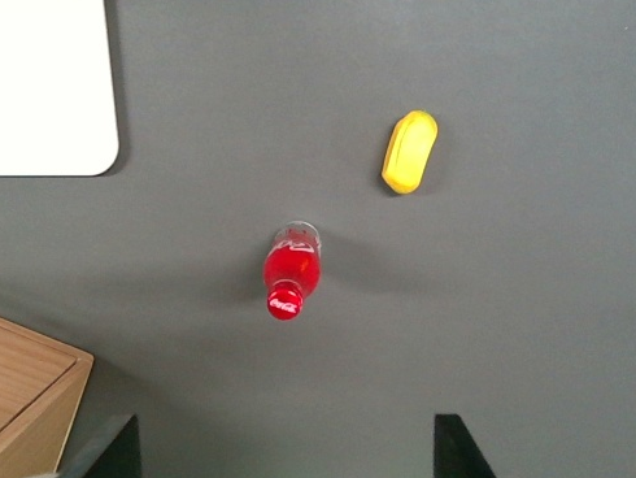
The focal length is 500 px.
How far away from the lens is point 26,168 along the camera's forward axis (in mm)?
537

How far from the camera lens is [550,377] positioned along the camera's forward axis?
0.60m

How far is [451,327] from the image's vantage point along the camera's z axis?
582 mm

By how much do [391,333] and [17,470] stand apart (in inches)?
16.15

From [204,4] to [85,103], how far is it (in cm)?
16.0

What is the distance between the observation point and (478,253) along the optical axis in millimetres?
559

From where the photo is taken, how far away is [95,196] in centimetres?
54.7

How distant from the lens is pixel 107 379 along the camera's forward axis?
1.980 feet

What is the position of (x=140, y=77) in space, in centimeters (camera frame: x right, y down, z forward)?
(-18.2, -16.6, 51.5)

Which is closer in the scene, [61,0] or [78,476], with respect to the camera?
[78,476]

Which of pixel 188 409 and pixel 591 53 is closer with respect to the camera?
pixel 591 53

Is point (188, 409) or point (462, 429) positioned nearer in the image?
point (462, 429)

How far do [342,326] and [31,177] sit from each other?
0.38 m

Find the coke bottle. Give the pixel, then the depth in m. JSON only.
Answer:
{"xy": [290, 273], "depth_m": 0.415}

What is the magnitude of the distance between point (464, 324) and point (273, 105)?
0.33m

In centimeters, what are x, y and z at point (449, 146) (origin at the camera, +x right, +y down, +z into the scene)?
(13.8, -9.7, 53.0)

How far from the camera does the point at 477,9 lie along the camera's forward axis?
49.7 centimetres

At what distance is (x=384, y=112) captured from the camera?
52.2cm
